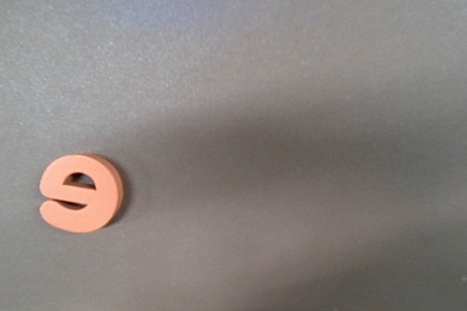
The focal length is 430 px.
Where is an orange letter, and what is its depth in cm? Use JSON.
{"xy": [81, 194], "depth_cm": 13.8}
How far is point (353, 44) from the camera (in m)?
0.14
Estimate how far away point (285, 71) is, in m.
0.14
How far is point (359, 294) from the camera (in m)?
0.15
